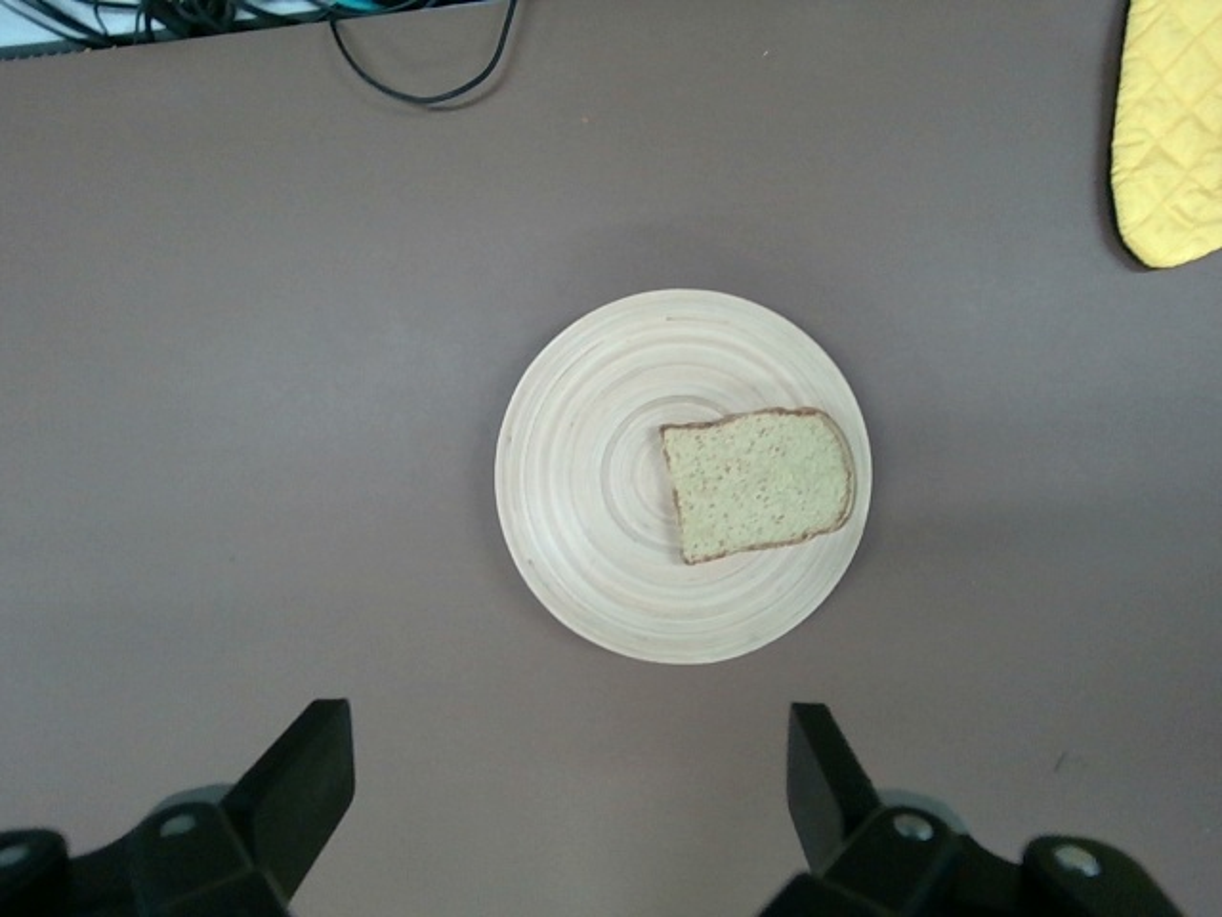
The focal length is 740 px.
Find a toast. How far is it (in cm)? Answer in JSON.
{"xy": [758, 486], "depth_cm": 59.3}
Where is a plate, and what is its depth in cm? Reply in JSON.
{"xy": [583, 497], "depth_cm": 62.2}
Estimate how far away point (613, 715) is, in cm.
66.0
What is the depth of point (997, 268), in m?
0.606
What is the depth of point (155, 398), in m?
0.650
